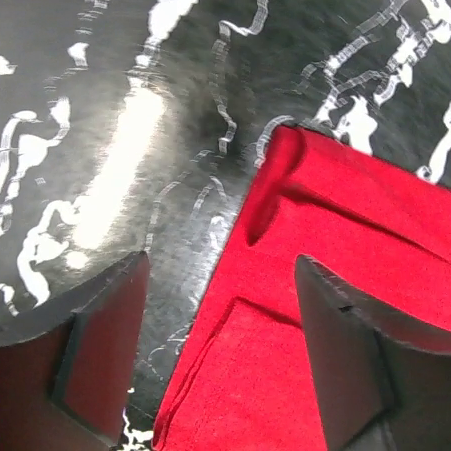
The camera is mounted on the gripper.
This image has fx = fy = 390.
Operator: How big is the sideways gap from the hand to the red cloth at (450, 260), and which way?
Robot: right by 147 mm
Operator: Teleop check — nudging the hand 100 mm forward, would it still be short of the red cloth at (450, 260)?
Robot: no
